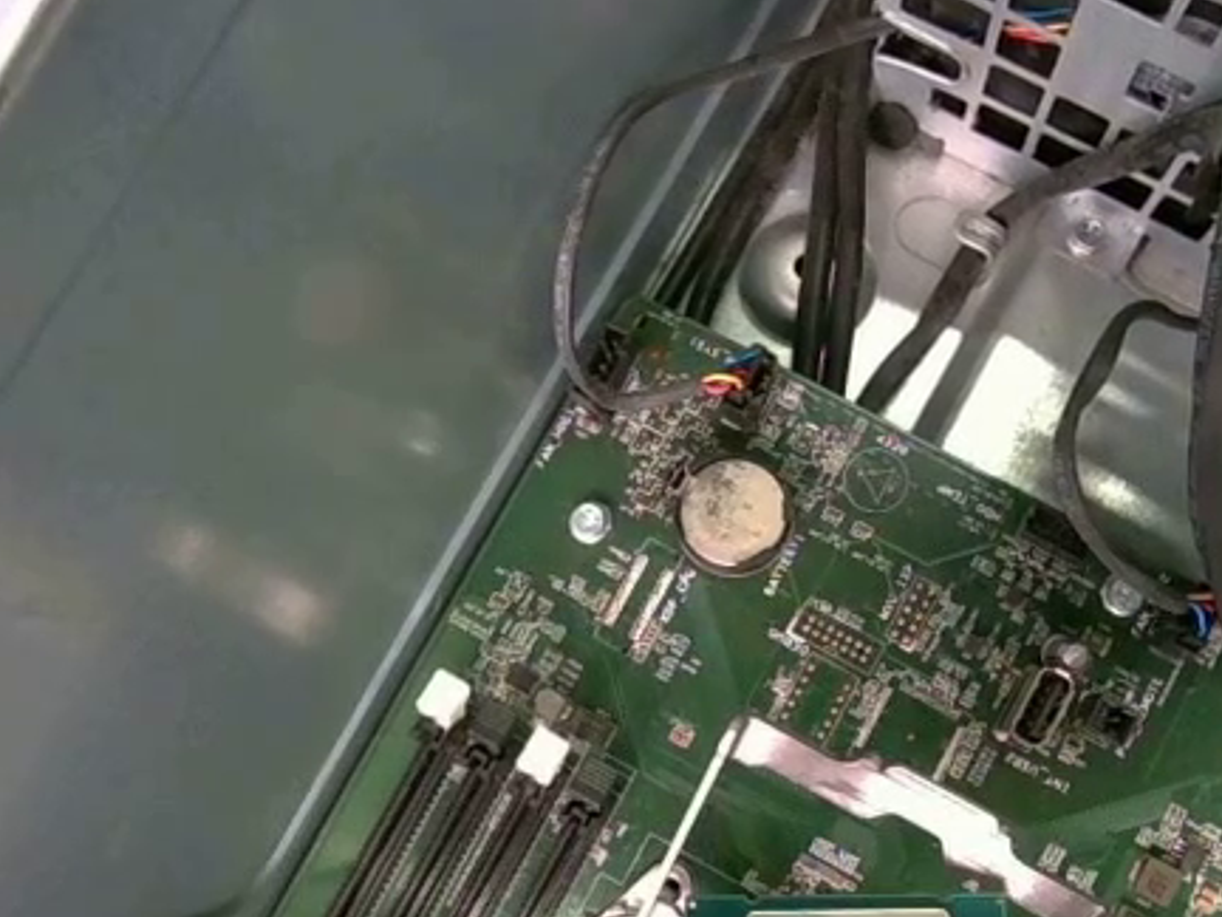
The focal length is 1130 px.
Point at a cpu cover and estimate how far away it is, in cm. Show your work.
Location: (883, 793)
Endpoints: (751, 726), (1102, 915)
Apparent size = √((1102 − 751)² + (915 − 726)²) = 399 px
Real size ≈ 7.2 cm
Depth = focal length × real size ÷ apparent size = 1130 × 7.2 ÷ 399 = 20.4 cm
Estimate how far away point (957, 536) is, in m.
0.210
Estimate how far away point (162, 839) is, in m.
0.160
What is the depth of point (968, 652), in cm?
20.8
